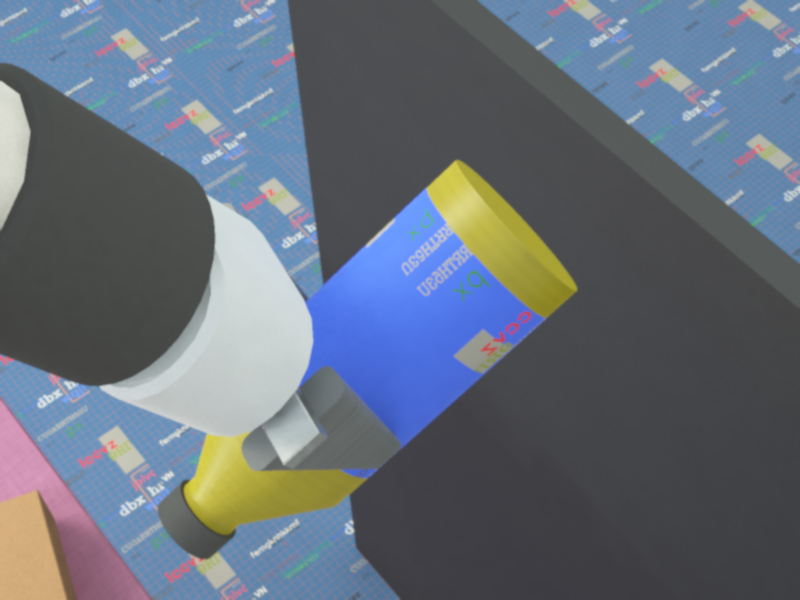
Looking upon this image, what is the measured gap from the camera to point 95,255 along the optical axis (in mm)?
355

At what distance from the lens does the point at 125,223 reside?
0.362 meters

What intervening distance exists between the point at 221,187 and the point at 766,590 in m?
1.352

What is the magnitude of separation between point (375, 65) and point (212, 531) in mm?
426

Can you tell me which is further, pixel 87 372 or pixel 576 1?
pixel 576 1

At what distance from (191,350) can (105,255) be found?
46 mm

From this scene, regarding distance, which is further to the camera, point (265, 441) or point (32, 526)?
point (32, 526)

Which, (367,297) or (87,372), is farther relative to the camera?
(367,297)

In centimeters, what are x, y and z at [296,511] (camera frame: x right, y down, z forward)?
(-3.9, 8.0, 50.7)

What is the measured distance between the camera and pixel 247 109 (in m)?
2.123

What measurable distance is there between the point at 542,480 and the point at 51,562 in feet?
1.320

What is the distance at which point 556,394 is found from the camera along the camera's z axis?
0.923m

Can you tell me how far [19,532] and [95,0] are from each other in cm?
162.8

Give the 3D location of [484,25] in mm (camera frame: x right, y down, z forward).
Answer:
(47, -153, 744)

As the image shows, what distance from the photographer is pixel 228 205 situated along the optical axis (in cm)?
48.2

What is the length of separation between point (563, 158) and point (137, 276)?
408 mm

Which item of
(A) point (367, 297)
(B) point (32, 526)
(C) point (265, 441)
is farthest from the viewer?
(B) point (32, 526)

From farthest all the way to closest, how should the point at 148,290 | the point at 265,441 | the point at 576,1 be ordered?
the point at 576,1 → the point at 265,441 → the point at 148,290

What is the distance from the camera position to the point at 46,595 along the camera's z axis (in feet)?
2.560

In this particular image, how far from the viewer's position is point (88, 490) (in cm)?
175.9

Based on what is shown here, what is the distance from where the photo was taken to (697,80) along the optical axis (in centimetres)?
213.6

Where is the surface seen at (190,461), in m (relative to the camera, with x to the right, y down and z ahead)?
(-0.280, 0.216, 1.779)

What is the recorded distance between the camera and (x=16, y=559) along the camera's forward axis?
31.23 inches
